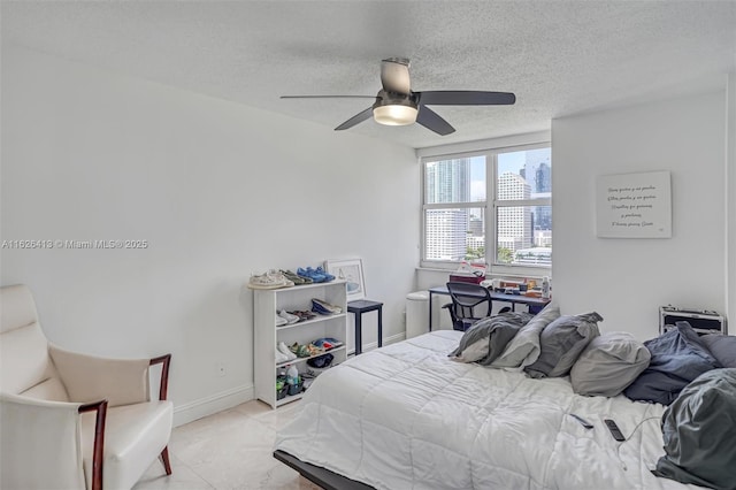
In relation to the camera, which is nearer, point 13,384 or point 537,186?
point 13,384

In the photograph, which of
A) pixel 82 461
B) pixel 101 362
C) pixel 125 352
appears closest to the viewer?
pixel 82 461

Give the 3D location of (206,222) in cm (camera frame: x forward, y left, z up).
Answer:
(319, 128, 18)

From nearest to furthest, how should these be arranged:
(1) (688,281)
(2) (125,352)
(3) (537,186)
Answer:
1. (2) (125,352)
2. (1) (688,281)
3. (3) (537,186)

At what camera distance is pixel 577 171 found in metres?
3.80

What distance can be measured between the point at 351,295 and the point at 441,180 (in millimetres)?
2056

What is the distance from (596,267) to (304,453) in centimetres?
304

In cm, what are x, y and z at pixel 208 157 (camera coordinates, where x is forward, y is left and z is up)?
(319, 126, 70)

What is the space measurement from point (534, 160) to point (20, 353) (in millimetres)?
4709

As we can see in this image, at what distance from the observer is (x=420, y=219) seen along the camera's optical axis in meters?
5.48

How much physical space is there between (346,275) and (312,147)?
138cm

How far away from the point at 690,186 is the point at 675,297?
35.7 inches

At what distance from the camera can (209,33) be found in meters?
2.16

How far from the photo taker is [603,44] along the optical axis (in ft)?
7.57

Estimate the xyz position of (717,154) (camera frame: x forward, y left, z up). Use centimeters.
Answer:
(313, -271, 70)

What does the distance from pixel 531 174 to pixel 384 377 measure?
3.37 metres

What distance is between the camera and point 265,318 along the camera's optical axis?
3.38 m

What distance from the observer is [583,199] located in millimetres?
3775

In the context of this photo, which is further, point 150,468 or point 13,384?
point 150,468

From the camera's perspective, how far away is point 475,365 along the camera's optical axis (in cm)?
239

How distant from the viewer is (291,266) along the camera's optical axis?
3.81 metres

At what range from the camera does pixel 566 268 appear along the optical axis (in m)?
3.88

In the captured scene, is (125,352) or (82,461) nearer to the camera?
(82,461)
